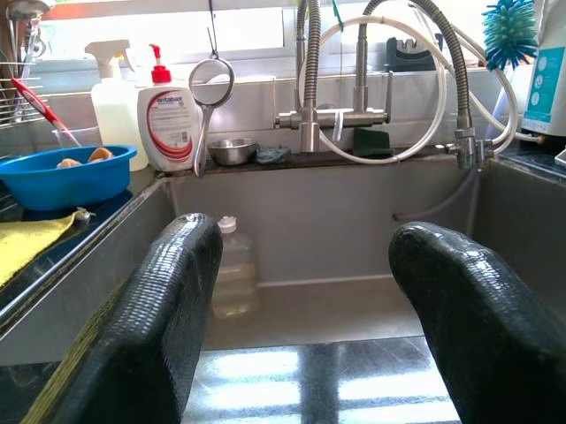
<question>How much distance separates the camera from the point at column 179, row 240? Roughly is fine. Say it as you would aloud.</question>
<answer>seventy-six millimetres</answer>
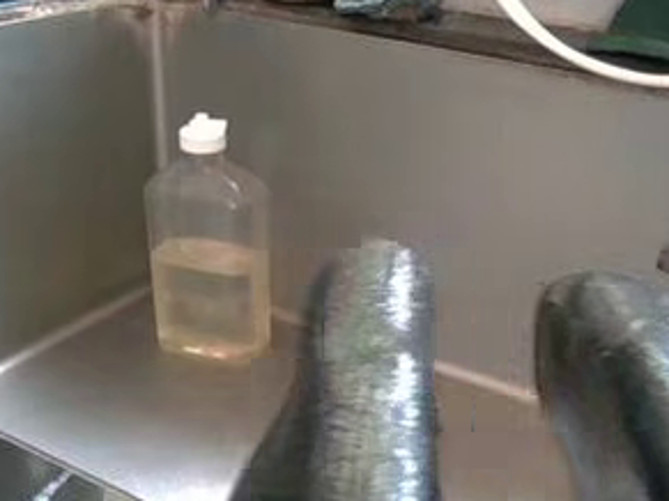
<question>How much distance separates the camera from the point at column 564, row 31? Roughly is fine. Say it as you would aloud.</question>
<answer>five hundred forty-six millimetres</answer>
